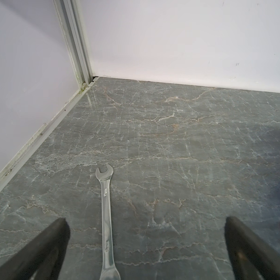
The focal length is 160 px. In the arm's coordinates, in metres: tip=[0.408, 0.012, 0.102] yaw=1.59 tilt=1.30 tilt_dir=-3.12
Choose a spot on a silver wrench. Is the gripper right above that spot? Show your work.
Silver wrench: pixel (106, 218)
Where the gripper would land: (143, 266)
Error right in the image ~ -0.042 m
Error up in the image ~ 0.043 m
Image right, in the arm's axes = (cos(yaw), sin(yaw)) = (cos(1.59), sin(1.59)) = (-0.019, 1.000)
Image up, in the arm's axes = (-sin(yaw), cos(yaw)) = (-1.000, -0.019)
Move = error right * image right + error up * image up = -0.042 * (-0.019, 1.000) + 0.043 * (-1.000, -0.019) = (-0.042, -0.043) m
New position = tip + move = (0.408, 0.012) + (-0.042, -0.043) = (0.366, -0.031) m
Length of the move = sqrt((-0.042)**2 + (-0.043)**2) = 0.060 m
Lined up (within 0.02 m)? 0.060 >= 0.02, so no
